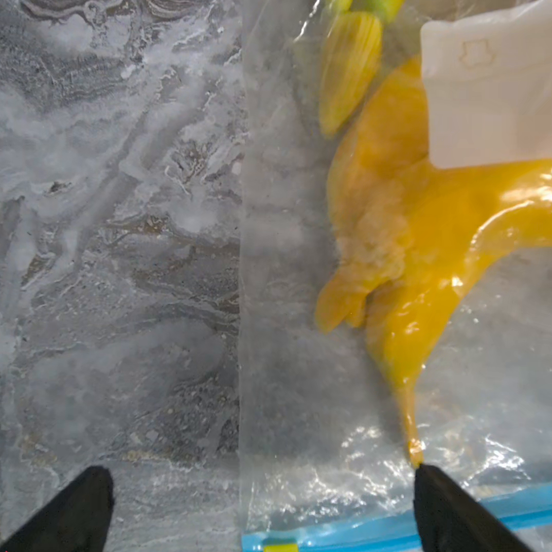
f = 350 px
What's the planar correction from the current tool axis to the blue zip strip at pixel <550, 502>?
Right 0.120m, down 0.051m.
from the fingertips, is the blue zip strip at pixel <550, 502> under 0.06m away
No.
